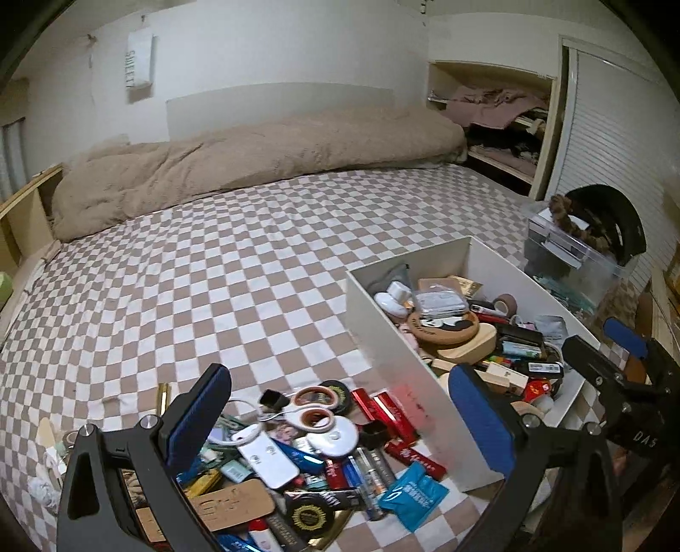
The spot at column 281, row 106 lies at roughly 95.4 cm from the camera.
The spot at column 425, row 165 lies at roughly 103.8 cm from the camera.
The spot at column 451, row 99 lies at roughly 104.2 cm from the camera.
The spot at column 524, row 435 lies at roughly 5.7 cm from the camera.
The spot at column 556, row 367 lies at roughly 23.7 cm from the camera.
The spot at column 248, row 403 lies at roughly 30.3 cm from the camera.
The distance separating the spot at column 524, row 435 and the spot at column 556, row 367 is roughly 28.8 cm.
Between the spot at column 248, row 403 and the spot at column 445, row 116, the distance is 140.4 cm.
